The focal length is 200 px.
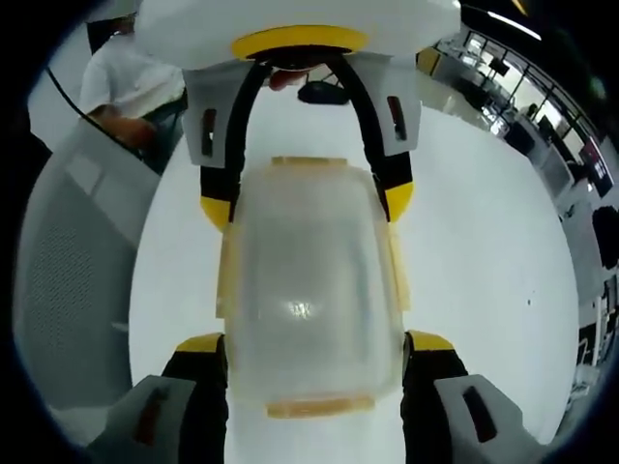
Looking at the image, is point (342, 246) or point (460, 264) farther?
point (460, 264)

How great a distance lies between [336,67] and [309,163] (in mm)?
123

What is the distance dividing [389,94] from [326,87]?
0.322 m

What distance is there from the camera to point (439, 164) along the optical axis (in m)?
0.287

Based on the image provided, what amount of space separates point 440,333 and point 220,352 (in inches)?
8.36

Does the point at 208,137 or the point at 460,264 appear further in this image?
the point at 460,264

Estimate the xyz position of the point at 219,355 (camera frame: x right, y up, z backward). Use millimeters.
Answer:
(-43, -54, -77)

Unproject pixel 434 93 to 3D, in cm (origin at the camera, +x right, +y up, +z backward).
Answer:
(204.2, 242.1, -232.6)

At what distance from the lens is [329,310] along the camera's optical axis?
0.157m

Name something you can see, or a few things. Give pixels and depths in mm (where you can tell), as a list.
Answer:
- white shirt (126, 82)
- chair (77, 252)
- container (309, 290): 162 mm

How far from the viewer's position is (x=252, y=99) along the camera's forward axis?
0.089 metres

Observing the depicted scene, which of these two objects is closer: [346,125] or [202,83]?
[202,83]

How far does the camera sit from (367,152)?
107 mm

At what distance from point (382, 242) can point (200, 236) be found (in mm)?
186

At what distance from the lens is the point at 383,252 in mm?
175

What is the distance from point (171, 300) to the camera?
0.550 feet

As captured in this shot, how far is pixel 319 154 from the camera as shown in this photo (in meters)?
0.262

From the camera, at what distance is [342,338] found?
14.8 centimetres
